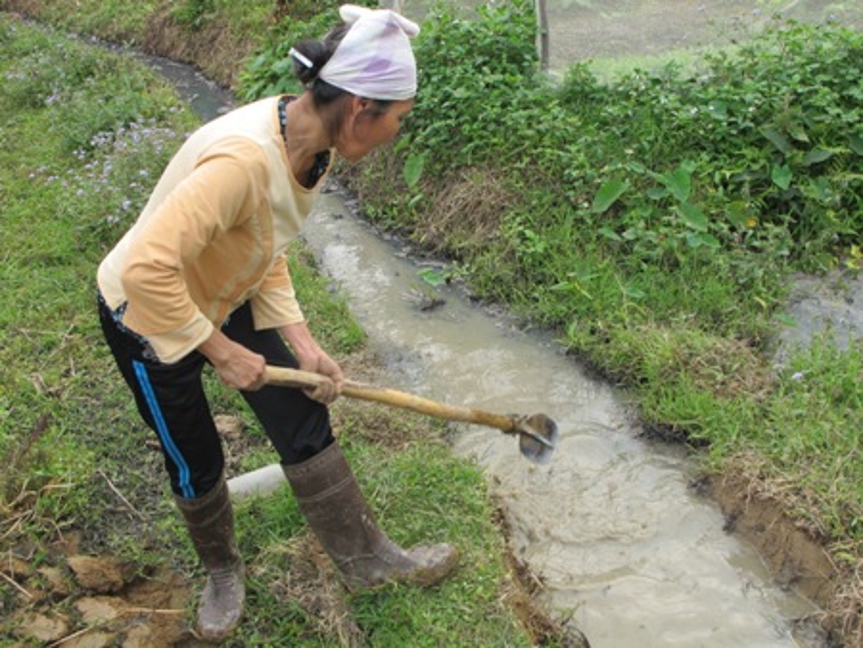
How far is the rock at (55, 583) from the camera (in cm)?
287.9
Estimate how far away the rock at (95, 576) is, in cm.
287.9
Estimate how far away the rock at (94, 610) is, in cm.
278.3
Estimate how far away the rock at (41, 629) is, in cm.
268.9
